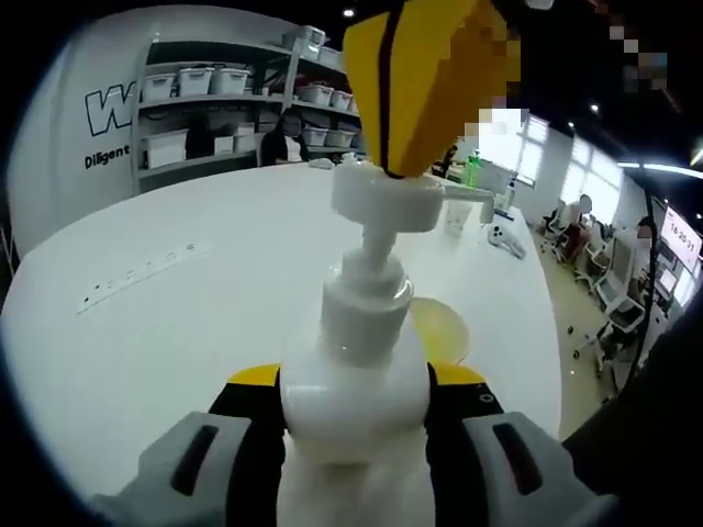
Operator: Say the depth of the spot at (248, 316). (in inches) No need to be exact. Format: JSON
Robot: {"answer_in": 10}
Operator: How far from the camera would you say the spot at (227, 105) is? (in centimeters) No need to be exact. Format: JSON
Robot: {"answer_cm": 193}
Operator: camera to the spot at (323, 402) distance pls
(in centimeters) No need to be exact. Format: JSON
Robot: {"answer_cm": 7}
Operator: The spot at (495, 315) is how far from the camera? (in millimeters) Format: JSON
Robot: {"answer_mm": 322}
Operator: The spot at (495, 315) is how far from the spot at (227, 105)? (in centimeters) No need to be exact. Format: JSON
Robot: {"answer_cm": 307}
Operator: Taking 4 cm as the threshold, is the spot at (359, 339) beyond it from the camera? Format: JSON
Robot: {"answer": true}
